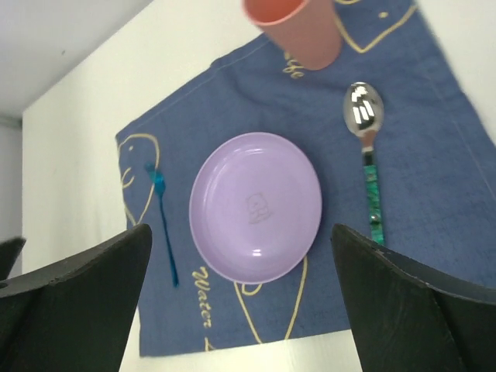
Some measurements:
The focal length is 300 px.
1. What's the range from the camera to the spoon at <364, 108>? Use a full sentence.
Along the camera's viewing axis, the spoon at <364, 108> is 342 mm out.
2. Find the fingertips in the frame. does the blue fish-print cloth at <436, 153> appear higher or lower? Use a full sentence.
In the frame, the blue fish-print cloth at <436, 153> appears higher than the fingertips.
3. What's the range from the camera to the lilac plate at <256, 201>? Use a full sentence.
Along the camera's viewing axis, the lilac plate is 417 mm out.
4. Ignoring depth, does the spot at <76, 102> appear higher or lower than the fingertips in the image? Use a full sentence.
In the image, the spot at <76, 102> appears higher than the fingertips.
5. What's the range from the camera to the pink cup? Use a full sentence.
Along the camera's viewing axis, the pink cup is 308 mm out.
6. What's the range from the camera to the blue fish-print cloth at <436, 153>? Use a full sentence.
Along the camera's viewing axis, the blue fish-print cloth is 315 mm out.
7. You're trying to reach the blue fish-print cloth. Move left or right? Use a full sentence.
To line up with the blue fish-print cloth, the gripper must shift right.
